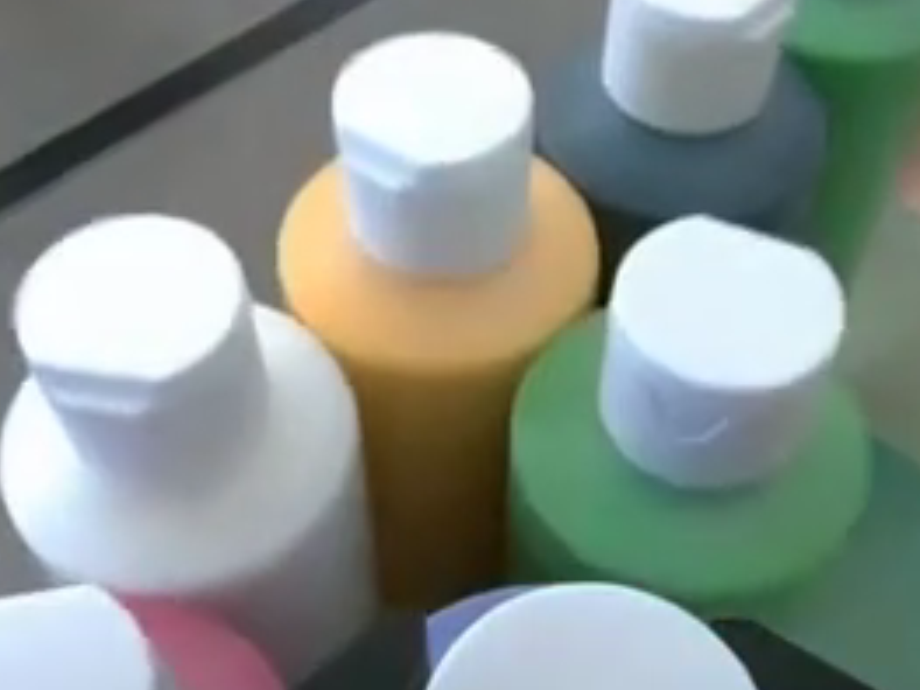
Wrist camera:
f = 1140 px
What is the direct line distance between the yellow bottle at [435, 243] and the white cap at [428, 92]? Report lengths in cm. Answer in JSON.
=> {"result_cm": 2.0}
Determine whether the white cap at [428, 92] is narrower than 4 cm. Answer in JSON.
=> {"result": true}
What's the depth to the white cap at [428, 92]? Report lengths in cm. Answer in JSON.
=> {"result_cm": 15.4}
